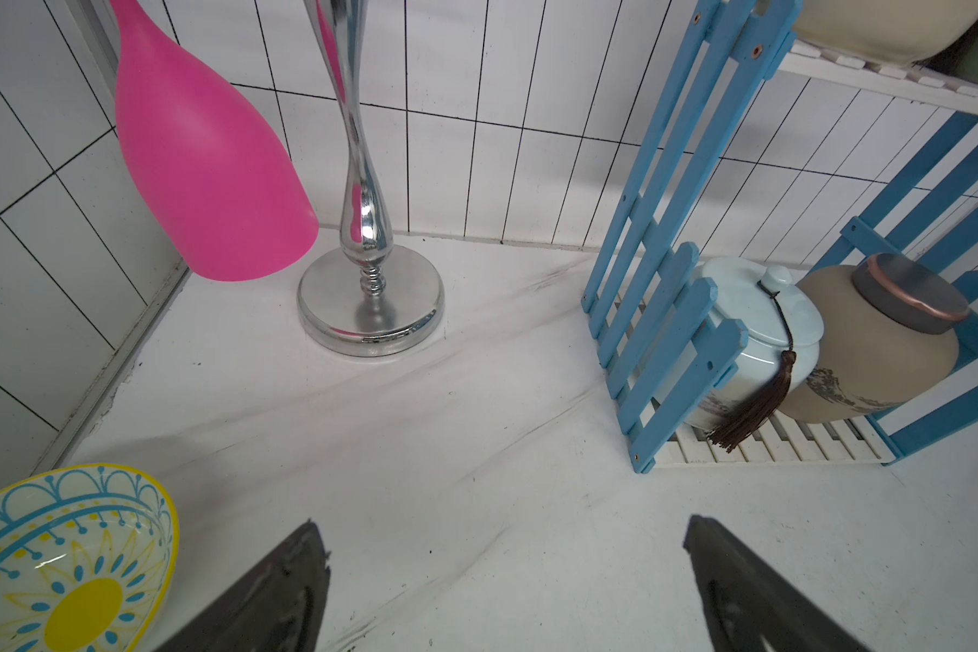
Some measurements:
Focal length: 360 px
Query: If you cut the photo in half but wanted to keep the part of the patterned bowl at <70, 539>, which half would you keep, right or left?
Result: left
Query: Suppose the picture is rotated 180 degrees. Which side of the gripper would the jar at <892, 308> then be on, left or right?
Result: left
